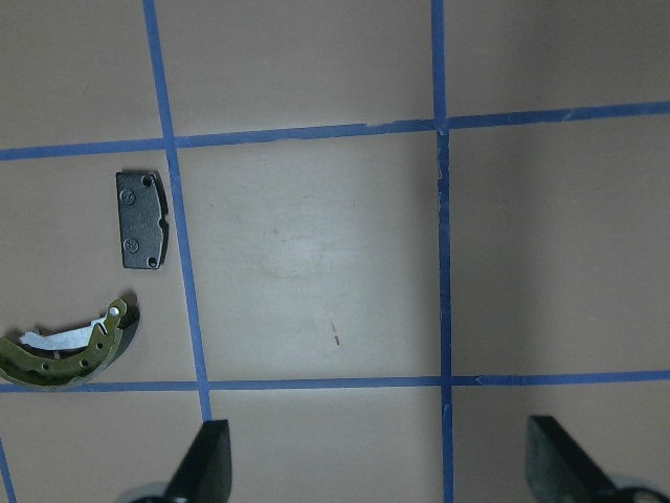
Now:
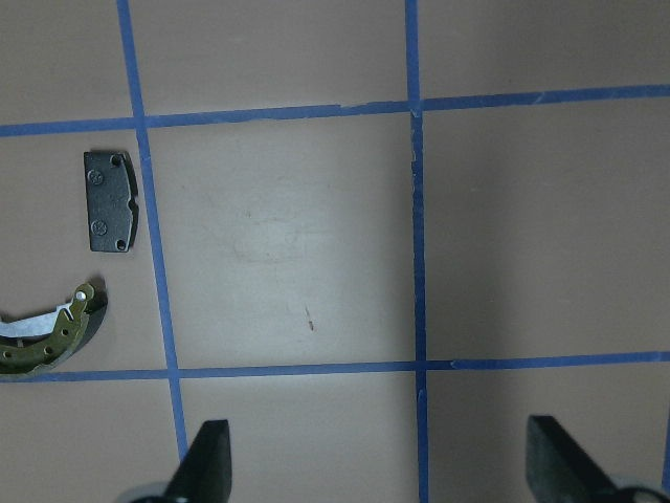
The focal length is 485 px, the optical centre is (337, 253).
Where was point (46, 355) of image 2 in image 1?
[82, 368]
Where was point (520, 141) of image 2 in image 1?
[548, 159]
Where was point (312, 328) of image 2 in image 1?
[338, 343]
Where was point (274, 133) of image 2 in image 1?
[300, 152]
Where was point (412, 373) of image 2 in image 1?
[438, 388]
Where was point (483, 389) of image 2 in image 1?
[509, 405]
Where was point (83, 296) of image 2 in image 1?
[116, 311]
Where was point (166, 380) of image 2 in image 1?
[196, 392]
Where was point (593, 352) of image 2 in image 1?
[622, 370]
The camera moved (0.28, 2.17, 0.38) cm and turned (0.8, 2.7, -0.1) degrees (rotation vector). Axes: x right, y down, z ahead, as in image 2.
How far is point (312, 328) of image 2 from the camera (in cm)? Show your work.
In image 1: (338, 343)
Lens distortion: small
With the camera's turn undone = (338, 343) rotated by (-0.8, -2.7, 0.1) degrees = (315, 350)
Disparity in y = 350 − 328 = 22 px
Pixels from centre = 350 − 253 = 97 px
Depth = (focal length × move down − pixels from centre × move ahead) ÷ disparity = (485 × 2.17 − 97 × 0.38) ÷ 22 = (1052.45 − 36.86) ÷ 22 = 1015.59 ÷ 22 = 46.2 cm
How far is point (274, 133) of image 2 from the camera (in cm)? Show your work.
In image 1: (300, 152)
Lens distortion: small
With the camera's turn undone = (300, 152) rotated by (-0.8, -2.7, 0.1) degrees = (277, 159)
Disparity in y = 159 − 133 = 26 px
Pixels from centre = 159 − 253 = -94 px
Depth = (focal length × move down − pixels from centre × move ahead) ÷ disparity = (485 × 2.17 − (-94) × 0.38) ÷ 26 = (1052.45 − (-35.72)) ÷ 26 = 1088.17 ÷ 26 = 41.9 cm
